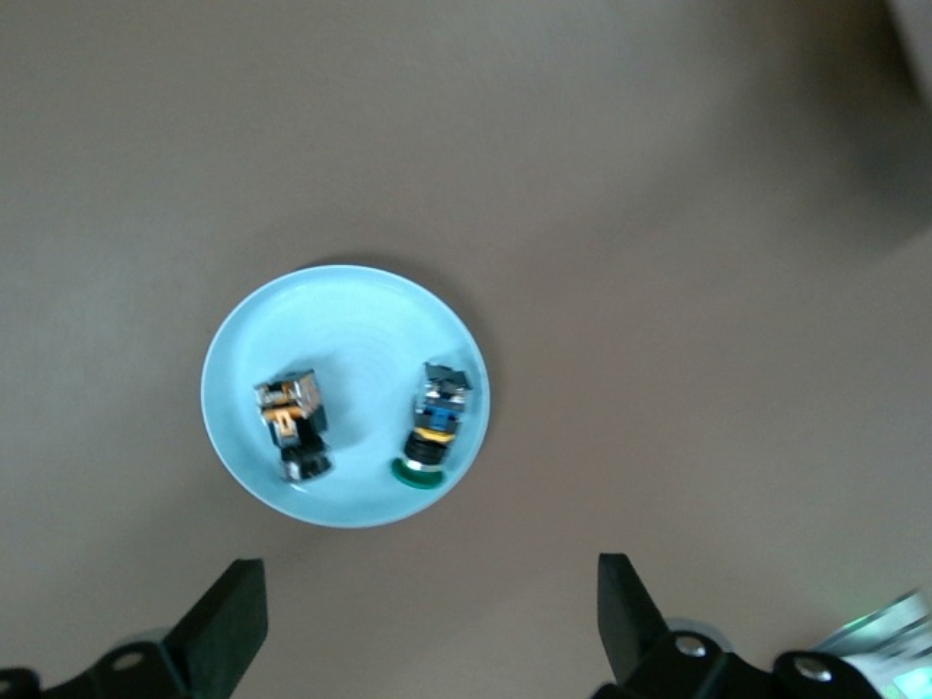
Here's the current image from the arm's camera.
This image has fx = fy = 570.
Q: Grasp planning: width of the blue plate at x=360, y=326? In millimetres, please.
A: It's about 187 millimetres across.
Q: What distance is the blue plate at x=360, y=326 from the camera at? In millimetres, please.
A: Depth: 373 millimetres.
